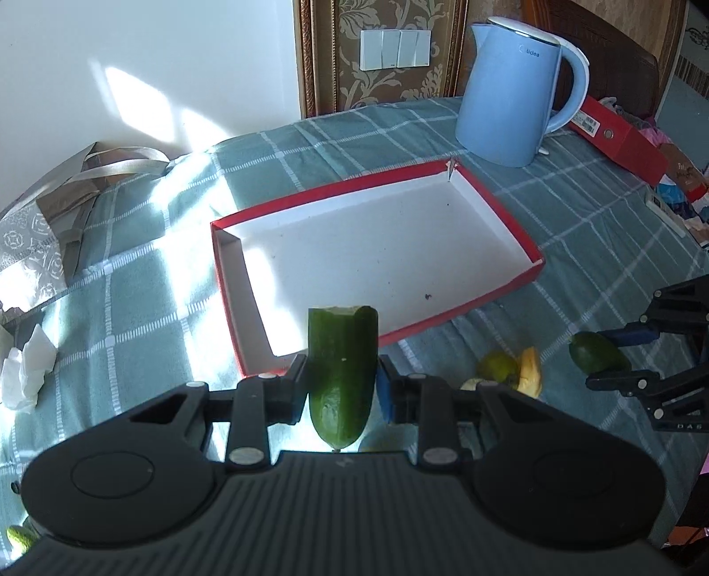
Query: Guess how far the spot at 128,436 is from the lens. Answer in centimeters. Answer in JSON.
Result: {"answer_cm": 6.1}
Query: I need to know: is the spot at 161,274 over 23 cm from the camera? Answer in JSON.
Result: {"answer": true}
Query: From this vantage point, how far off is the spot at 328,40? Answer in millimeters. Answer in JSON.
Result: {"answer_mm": 482}
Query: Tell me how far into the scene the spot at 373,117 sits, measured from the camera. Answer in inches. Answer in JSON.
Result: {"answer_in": 21.1}
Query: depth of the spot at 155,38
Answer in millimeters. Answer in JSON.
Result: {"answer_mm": 397}
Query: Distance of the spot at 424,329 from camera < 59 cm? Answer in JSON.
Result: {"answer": true}
